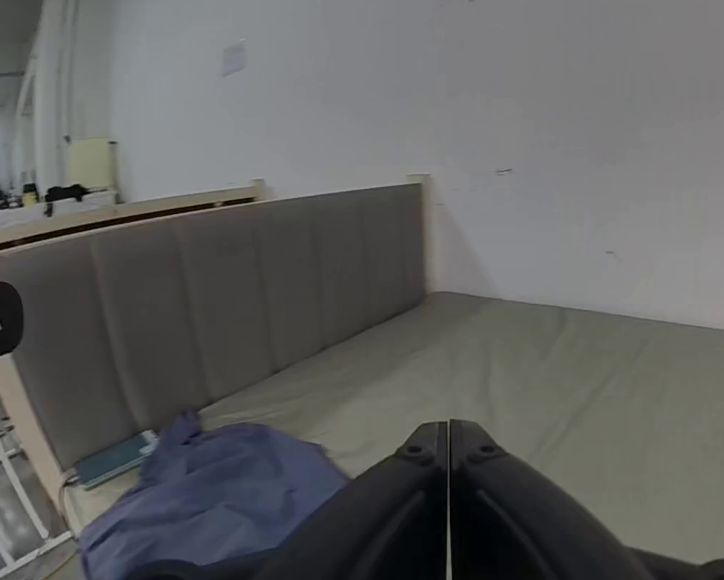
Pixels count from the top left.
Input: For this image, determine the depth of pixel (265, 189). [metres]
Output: 1.803 meters
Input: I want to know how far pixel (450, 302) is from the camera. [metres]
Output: 1.202 meters
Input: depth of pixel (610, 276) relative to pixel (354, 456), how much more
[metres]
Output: 0.374 meters
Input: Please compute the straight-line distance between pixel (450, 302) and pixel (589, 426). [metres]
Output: 0.674 meters
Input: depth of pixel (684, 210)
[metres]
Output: 0.782 meters
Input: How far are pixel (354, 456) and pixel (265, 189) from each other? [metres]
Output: 1.464 meters
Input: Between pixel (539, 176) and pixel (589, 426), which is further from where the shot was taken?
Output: Pixel (539, 176)
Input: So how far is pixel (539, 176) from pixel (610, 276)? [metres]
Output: 0.342 meters
